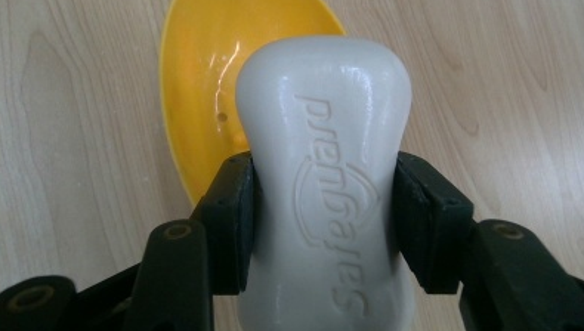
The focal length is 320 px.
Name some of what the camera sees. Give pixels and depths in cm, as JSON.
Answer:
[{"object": "yellow dish", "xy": [198, 65], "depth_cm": 15.8}]

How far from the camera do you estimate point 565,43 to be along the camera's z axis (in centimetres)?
21.5

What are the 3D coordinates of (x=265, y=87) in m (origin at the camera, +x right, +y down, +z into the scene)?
(-0.007, -0.020, 0.082)

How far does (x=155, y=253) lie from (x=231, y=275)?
0.062 ft

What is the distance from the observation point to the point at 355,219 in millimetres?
83

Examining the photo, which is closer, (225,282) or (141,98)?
(225,282)

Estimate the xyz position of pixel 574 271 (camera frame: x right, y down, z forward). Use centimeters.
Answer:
(17.6, 6.6, 19.8)

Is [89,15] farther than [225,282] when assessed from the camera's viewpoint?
Yes

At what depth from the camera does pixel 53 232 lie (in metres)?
0.148

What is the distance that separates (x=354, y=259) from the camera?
0.083 meters

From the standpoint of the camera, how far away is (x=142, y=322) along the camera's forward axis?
4.8 centimetres

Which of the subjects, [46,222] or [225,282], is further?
[46,222]

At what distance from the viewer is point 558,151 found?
205 mm

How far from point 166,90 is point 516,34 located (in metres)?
0.223

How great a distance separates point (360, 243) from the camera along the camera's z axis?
8.3 centimetres

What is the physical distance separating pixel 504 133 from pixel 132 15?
226 mm

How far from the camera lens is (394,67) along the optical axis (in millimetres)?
84

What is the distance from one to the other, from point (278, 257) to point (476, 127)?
168 mm
